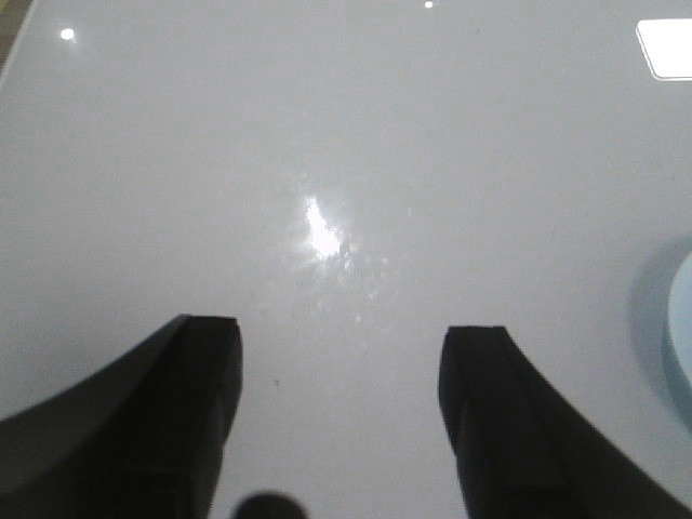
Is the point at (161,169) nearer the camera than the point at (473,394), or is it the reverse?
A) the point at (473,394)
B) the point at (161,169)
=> A
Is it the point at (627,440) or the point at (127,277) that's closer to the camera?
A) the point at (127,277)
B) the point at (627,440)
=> B
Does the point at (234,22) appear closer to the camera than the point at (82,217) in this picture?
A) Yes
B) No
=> B
